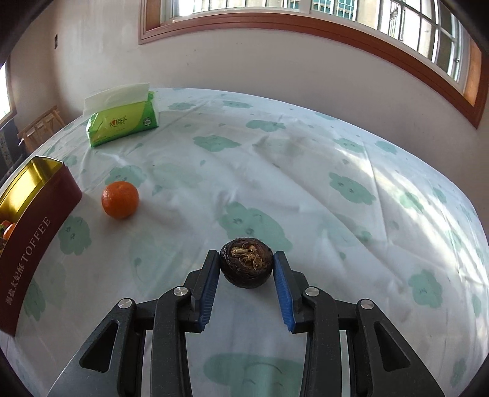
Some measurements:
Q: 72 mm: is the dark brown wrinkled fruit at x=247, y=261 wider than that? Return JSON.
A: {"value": false}
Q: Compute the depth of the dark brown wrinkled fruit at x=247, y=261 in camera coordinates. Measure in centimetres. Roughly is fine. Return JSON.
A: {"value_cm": 11}
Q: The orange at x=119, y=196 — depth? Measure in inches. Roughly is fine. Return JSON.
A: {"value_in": 5}
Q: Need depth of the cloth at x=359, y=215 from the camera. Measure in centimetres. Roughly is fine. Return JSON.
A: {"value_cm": 17}
